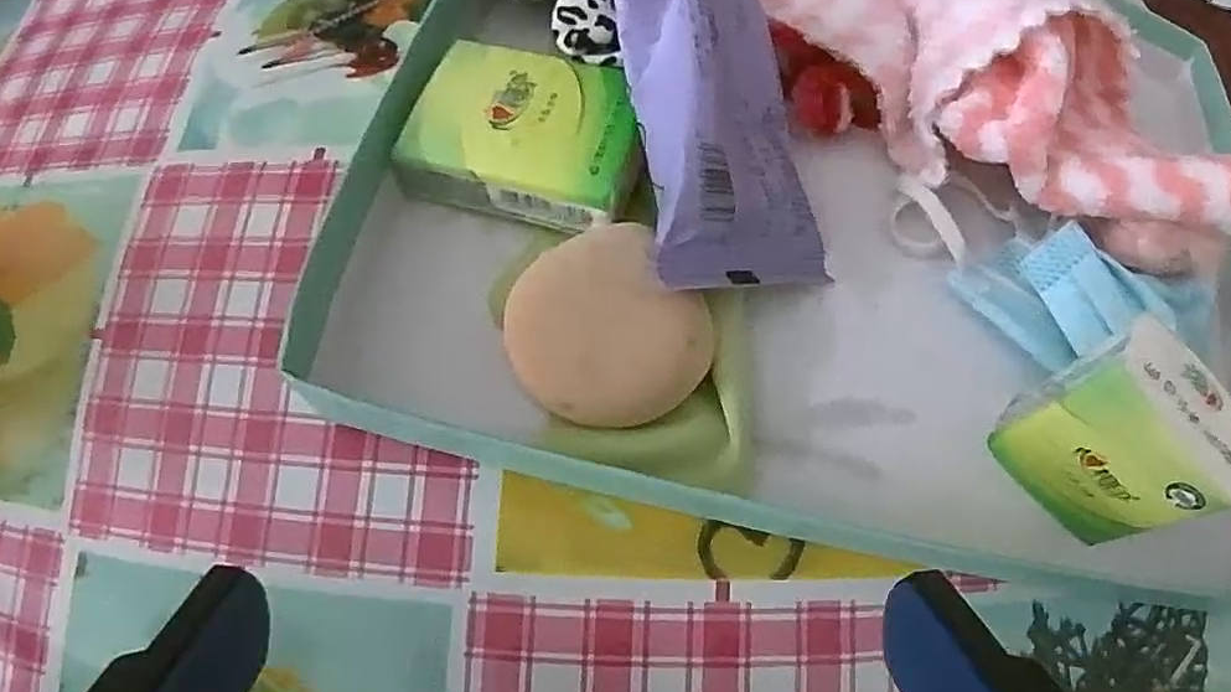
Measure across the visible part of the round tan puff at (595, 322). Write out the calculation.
Physical size ~ 5.1 cm
Edges: (539, 252), (669, 414)
Apparent size = sqrt((669 - 539)**2 + (414 - 252)**2) = 208 px
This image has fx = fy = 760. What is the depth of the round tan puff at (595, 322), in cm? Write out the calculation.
Distance from the camera = focal length * physical size / apparent size = 760 * 5.1 / 208 = 18.6 cm
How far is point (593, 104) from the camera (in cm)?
19.4
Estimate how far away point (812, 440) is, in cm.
18.8
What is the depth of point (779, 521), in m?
0.168
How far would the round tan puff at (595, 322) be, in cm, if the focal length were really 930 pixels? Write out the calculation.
Distance from the camera = focal length * physical size / apparent size = 930 * 5.1 / 208 = 22.8 cm
